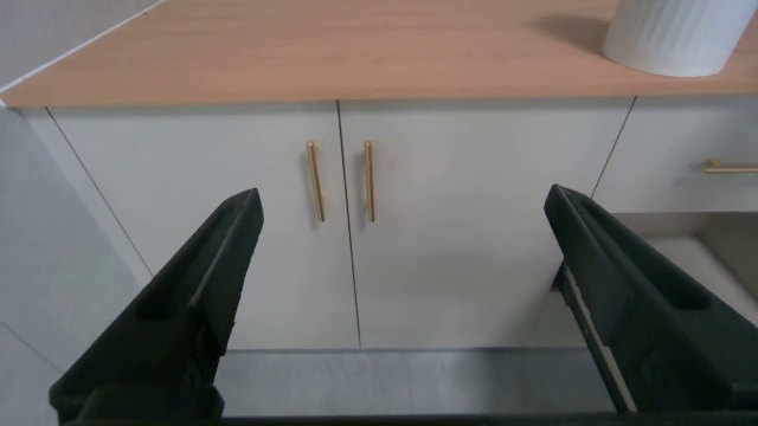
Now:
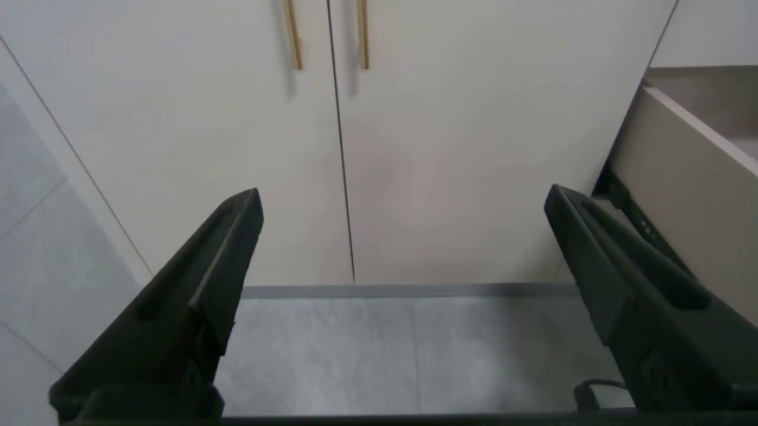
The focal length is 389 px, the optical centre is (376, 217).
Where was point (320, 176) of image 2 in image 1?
[334, 278]
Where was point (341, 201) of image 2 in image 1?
[351, 294]
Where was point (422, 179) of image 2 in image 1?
[415, 279]
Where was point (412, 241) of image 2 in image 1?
[408, 319]
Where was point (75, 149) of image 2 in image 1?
[143, 263]
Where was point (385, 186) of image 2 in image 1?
[386, 284]
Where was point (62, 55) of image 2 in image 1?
[143, 208]
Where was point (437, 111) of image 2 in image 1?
[427, 239]
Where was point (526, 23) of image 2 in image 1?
[492, 188]
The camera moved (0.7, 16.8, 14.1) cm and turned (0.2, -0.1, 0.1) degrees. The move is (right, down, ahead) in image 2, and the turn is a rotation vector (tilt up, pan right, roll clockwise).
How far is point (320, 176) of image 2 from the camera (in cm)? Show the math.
Same point in image 1: (334, 278)
Lens distortion: small
With the camera's turn undone = (334, 278) rotated by (-0.2, 0.1, -0.1) degrees = (335, 279)
Disparity in y = 279 - 176 = 103 px
Pixels from centre = 279 - 217 = 62 px
Depth = (focal length * move down - pixels from centre * move ahead) / disparity = (389 * 16.8 - 62 * 14.1) / 103 = (6535.2 - 874.2) / 103 = 5661 / 103 = 55.0 cm
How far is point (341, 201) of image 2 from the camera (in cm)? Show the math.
Same point in image 1: (351, 294)
Lens distortion: small
With the camera's turn undone = (351, 294) rotated by (-0.2, 0.1, -0.1) degrees = (352, 295)
Disparity in y = 295 - 201 = 94 px
Pixels from centre = 295 - 217 = 78 px
Depth = (focal length * move down - pixels from centre * move ahead) / disparity = (389 * 16.8 - 78 * 14.1) / 94 = (6535.2 - 1099.8) / 94 = 5435.4 / 94 = 57.8 cm
